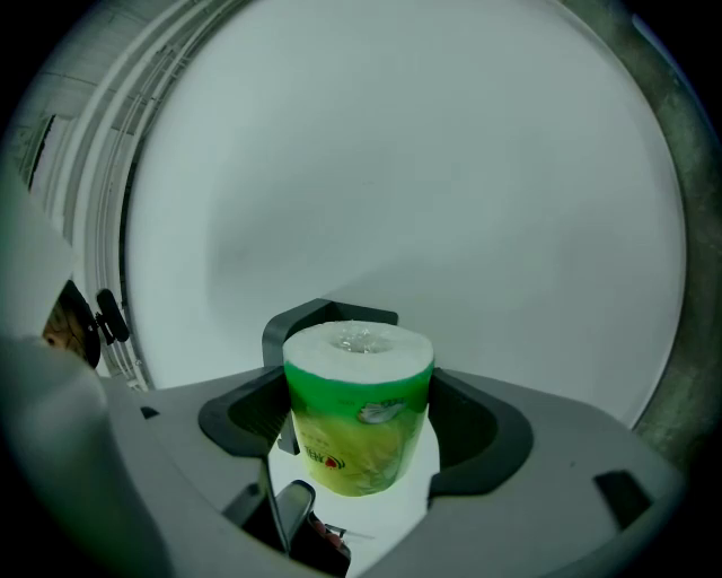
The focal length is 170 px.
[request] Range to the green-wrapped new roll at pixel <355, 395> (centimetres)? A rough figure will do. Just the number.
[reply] 5
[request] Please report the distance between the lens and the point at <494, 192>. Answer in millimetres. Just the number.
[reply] 134
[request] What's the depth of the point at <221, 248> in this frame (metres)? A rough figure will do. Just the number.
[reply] 0.22
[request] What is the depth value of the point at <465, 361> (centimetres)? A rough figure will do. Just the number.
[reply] 17
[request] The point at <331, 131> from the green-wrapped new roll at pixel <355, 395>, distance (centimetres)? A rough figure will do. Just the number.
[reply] 25
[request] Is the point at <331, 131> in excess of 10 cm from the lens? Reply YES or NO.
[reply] YES
